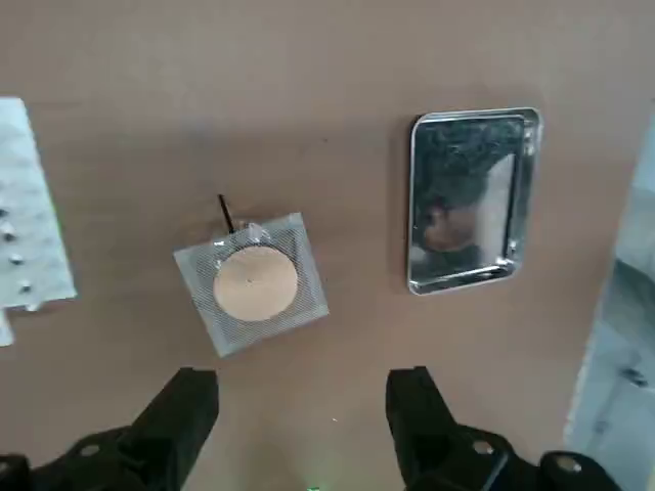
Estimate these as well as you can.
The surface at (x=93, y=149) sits 0.421 metres from the camera.
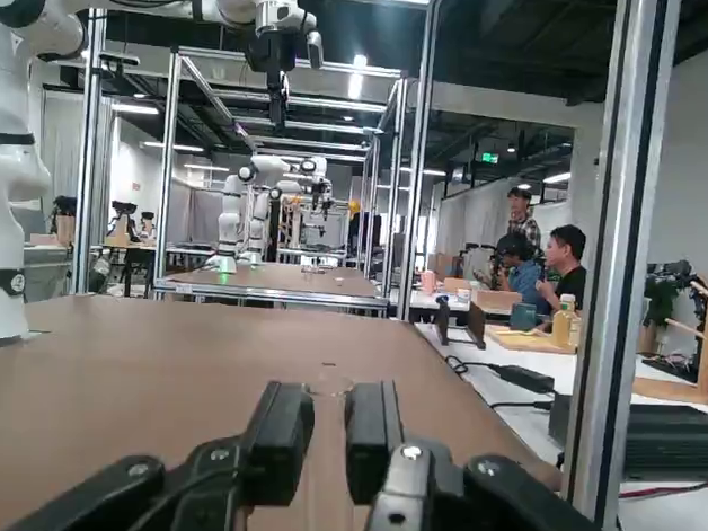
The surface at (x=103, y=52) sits 1.500 metres from the camera.
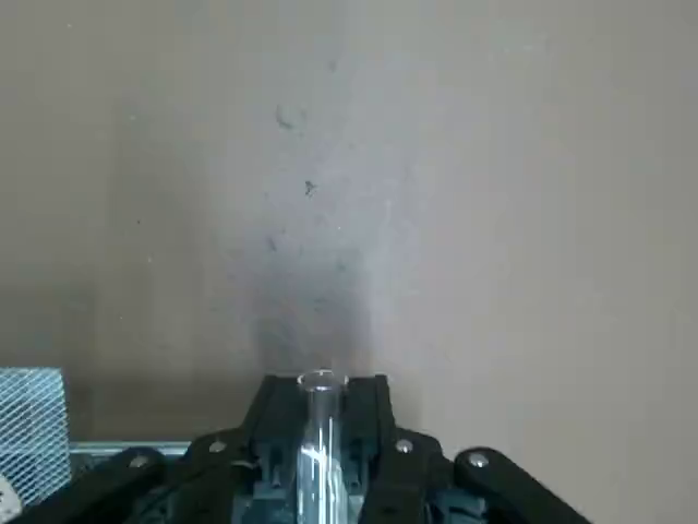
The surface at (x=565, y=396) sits 0.201 metres from the camera.
